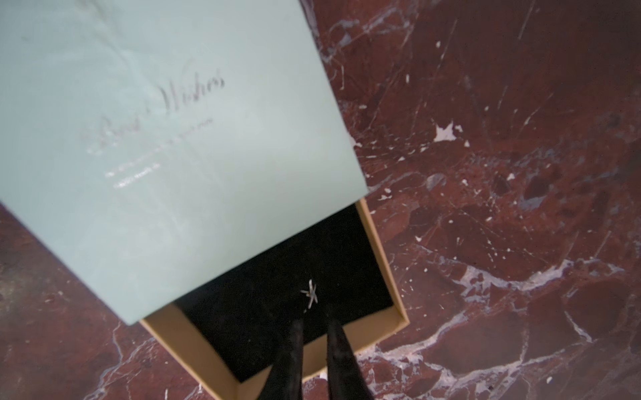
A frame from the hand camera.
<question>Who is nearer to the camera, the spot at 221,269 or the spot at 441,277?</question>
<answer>The spot at 221,269</answer>
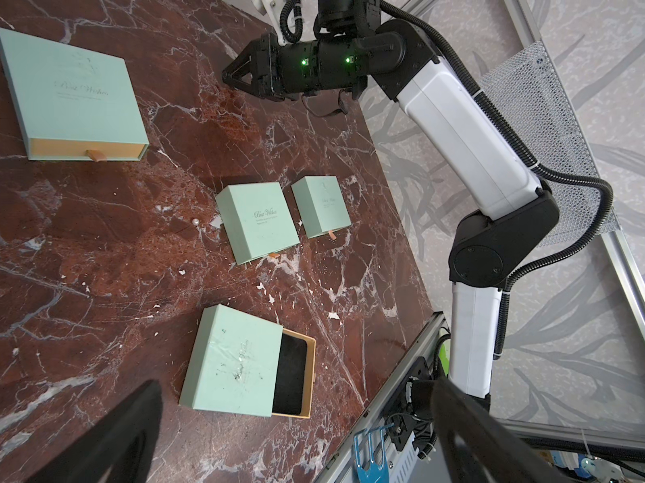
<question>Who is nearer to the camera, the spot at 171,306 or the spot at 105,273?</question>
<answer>The spot at 105,273</answer>
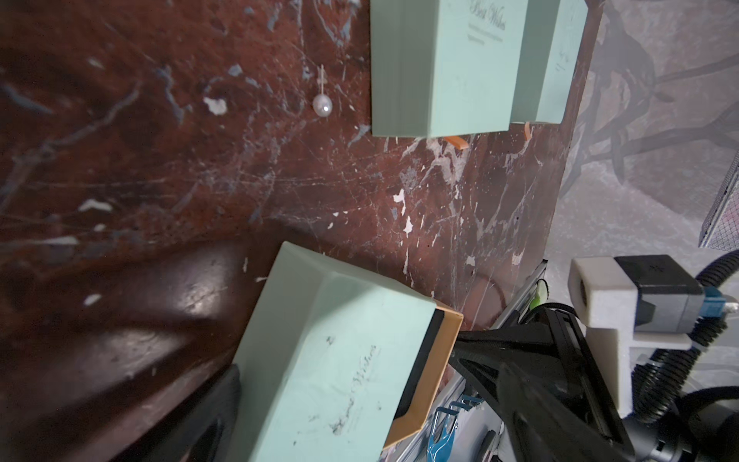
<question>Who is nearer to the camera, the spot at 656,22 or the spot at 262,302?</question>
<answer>The spot at 262,302</answer>
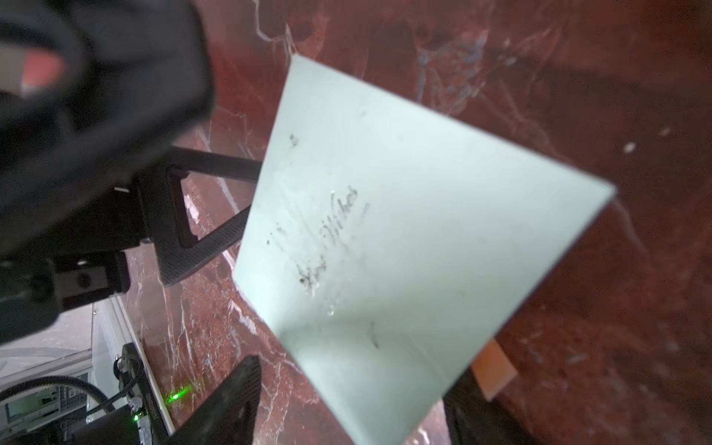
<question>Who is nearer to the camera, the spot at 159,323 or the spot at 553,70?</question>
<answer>The spot at 553,70</answer>
